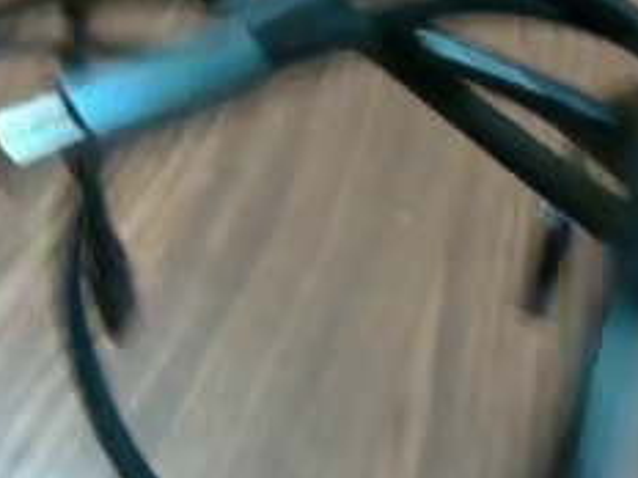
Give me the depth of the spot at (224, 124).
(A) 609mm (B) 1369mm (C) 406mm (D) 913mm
C

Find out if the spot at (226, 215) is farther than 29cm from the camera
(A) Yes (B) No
A

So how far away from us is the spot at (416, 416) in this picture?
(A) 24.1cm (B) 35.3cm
B

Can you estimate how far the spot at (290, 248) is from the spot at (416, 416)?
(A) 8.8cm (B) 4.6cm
A

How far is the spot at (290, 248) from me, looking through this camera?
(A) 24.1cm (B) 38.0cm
B

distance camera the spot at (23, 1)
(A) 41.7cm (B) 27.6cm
A

